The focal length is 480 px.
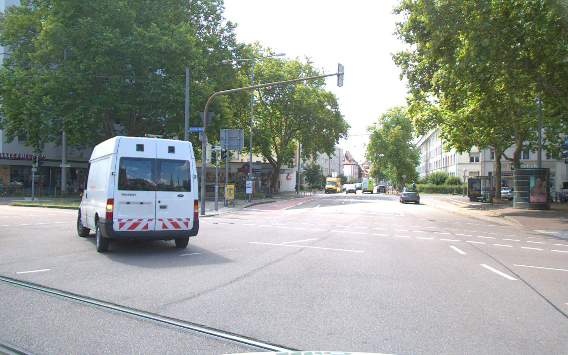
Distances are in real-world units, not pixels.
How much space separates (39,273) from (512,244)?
11.0m

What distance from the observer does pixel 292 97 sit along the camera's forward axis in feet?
195

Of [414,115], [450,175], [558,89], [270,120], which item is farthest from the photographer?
[450,175]

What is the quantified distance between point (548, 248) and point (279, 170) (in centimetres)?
5498

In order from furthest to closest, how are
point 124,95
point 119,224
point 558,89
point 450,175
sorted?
point 450,175
point 124,95
point 558,89
point 119,224

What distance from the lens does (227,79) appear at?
136 feet

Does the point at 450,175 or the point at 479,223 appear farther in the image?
the point at 450,175

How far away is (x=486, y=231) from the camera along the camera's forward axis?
52.6 ft

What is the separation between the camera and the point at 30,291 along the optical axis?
6.64 meters

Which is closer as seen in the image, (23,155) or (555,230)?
(555,230)

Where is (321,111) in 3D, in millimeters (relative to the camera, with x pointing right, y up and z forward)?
(4017, 7309, 58425)

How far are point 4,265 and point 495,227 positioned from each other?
16.5m

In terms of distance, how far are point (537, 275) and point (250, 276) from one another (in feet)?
15.6

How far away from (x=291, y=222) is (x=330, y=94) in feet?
137

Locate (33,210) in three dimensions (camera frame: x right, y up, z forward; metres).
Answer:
(-13.09, -1.76, 24.51)

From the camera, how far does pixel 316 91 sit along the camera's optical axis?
60464 millimetres

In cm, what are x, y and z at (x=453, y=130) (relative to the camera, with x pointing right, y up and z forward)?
(1751, 448, 5069)

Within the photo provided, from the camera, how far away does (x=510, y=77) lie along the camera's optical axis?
3287cm

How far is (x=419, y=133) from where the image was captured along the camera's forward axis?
144 ft

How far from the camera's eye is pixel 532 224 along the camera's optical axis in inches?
803

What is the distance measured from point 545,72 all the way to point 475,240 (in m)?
22.7

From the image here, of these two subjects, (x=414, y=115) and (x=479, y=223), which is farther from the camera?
(x=414, y=115)

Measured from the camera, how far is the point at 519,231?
17121 millimetres
